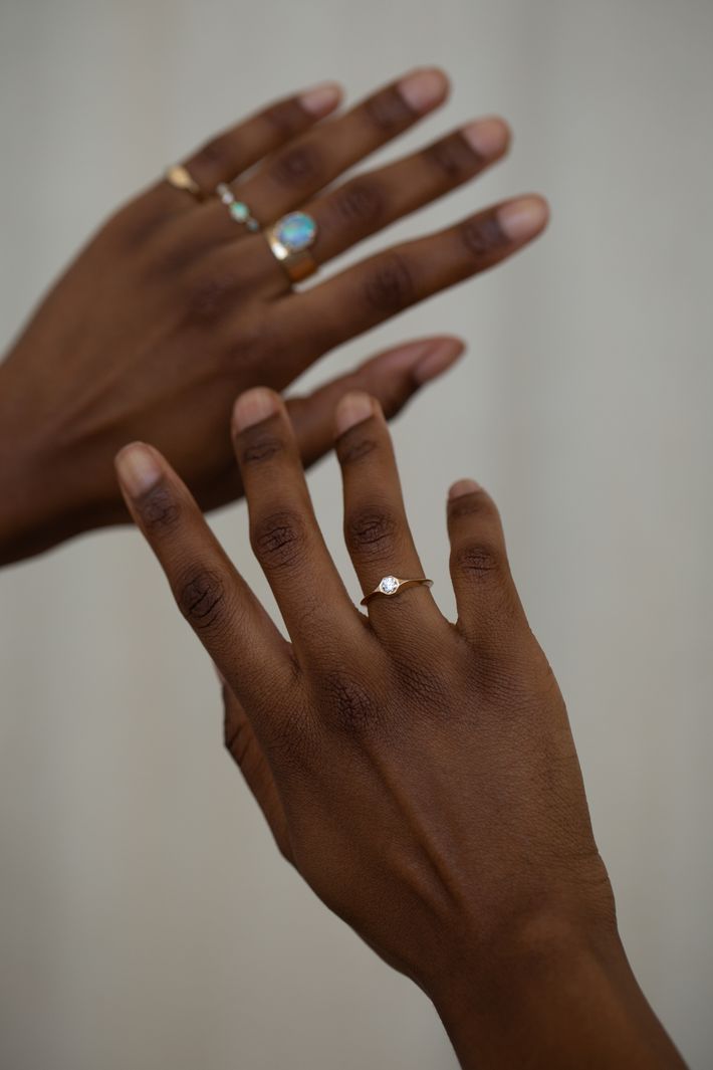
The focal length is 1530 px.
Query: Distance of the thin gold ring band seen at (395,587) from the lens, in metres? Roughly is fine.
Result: 0.38 m.
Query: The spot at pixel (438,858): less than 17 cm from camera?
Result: No.
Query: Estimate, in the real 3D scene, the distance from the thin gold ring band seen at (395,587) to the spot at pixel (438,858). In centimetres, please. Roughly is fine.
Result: 7 cm.
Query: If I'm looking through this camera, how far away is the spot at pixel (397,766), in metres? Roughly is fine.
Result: 0.36 m.
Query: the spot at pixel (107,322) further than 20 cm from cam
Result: Yes.
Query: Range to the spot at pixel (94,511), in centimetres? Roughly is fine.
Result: 50 cm.
